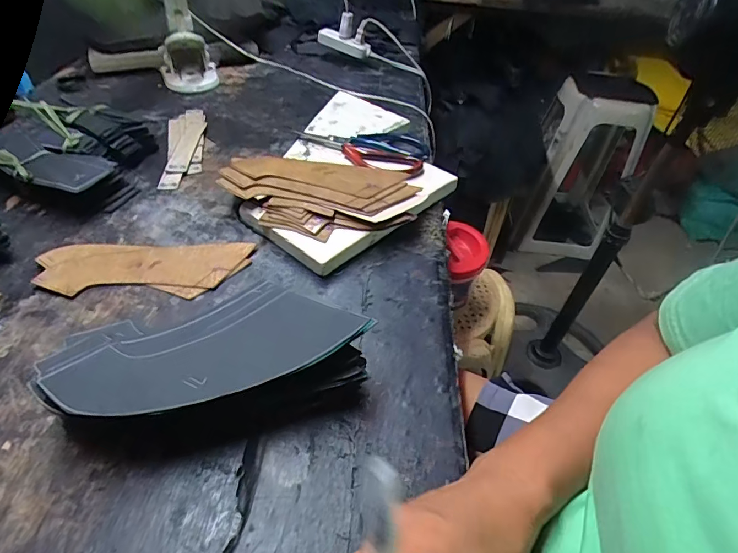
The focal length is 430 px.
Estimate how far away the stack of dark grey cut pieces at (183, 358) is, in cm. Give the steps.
Endpoints: (42, 394), (349, 310)
Physical span ≈ 22.6 cm
Span in the image = sqrt((349 - 42)^2 + (394 - 310)^2) = 318 px
Distance = focal length * physical span / span in the image = 430 * 22.6 / 318 = 30.6 cm
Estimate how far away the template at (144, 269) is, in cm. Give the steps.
Endpoints: (35, 262), (251, 261)
Physical span ≈ 20.5 cm
Span in the image = sqrt((251 - 35)^2 + (262 - 261)^2) = 216 px
Distance = focal length * physical span / span in the image = 430 * 20.5 / 216 = 40.8 cm
